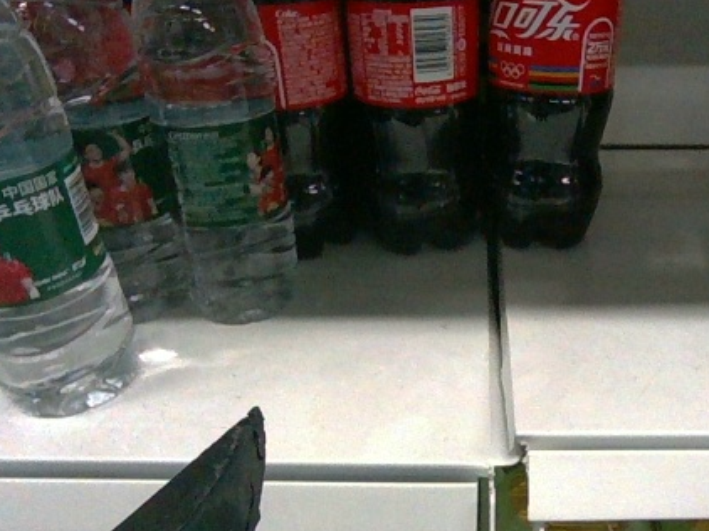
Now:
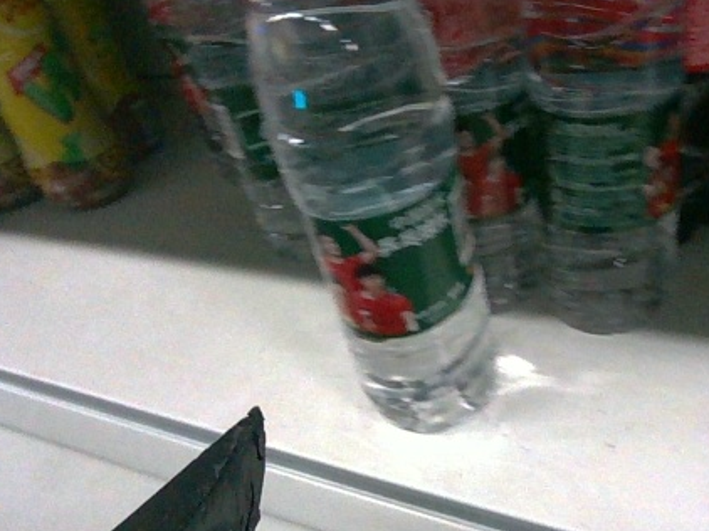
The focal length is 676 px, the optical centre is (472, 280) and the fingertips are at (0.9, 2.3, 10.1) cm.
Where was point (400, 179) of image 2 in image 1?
[9, 153]
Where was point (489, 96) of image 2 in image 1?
[112, 115]
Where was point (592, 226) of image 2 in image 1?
[211, 220]
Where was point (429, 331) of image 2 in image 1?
[52, 300]
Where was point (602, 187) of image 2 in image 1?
[214, 186]
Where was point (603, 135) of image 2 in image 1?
[209, 141]
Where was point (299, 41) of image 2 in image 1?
out of view
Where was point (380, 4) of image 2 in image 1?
out of view
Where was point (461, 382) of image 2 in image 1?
[101, 367]
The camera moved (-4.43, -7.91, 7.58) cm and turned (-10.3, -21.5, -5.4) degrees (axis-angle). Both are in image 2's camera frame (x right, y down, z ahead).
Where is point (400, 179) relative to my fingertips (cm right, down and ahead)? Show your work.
In image 1: (9, 153)
Lens distortion: small
Without the rotation = (9, 153) rotated by (10.3, 21.5, 5.4) degrees = (321, 23)
Parallax in y = 23 − 179 = -156 px
Pixels from centre = 23 − 280 = -257 px
Depth = (focal length × move down − pixels from centre × move ahead) ÷ parallax = (676 × (-7.91) − (-257) × 7.58) ÷ (-156) = (-5347.16 − (-1948.06)) ÷ (-156) = -3399.1 ÷ (-156) = 21.8 cm
Right of the camera = (x − centre x) × depth ÷ focal length = (400 − 472) × 21.8 ÷ 676 = -2.3 cm
Down from the camera = (y − centre y) × depth ÷ focal length = (179 − 280) × 21.8 ÷ 676 = -3.3 cm
From the fingertips = (right, down, depth) − fingertips = (-2.3, -3.3, 21.8) − (0.9, 2.3, 10.1) = (-3.2, -5.6, 11.7) cm
Would the fingertips close on that exact spot? no
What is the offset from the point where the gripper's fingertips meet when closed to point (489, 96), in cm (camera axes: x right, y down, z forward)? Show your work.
In image 1: (112, 115)
Lens distortion: small
Without the rotation = (112, 115) rotated by (10.3, 21.5, 5.4) degrees = (404, -16)
Parallax in y = -16 − 96 = -112 px
Pixels from centre = -16 − 280 = -296 px
Depth = (focal length × move down − pixels from centre × move ahead) ÷ parallax = (676 × (-7.91) − (-296) × 7.58) ÷ (-112) = (-5347.16 − (-2243.68)) ÷ (-112) = -3103.48 ÷ (-112) = 27.7 cm
Right of the camera = (x − centre x) × depth ÷ focal length = (489 − 472) × 27.7 ÷ 676 = 0.7 cm
Down from the camera = (y − centre y) × depth ÷ focal length = (96 − 280) × 27.7 ÷ 676 = -7.5 cm
From the fingertips = (right, down, depth) − fingertips = (0.7, -7.5, 27.7) − (0.9, 2.3, 10.1) = (-0.2, -9.8, 17.6) cm
Would the fingertips close on that exact spot? no
